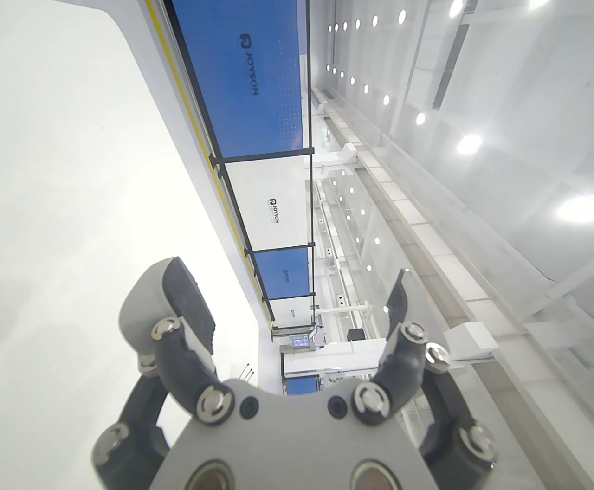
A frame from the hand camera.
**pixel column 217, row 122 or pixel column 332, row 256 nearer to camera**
Pixel column 217, row 122

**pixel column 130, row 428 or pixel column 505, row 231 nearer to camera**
Pixel column 130, row 428

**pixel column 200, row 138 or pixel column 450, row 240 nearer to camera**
Pixel column 200, row 138

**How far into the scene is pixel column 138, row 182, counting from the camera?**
0.29 metres

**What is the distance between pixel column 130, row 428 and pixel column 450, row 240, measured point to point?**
5.10 metres

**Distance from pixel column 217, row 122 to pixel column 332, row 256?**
4.80 metres

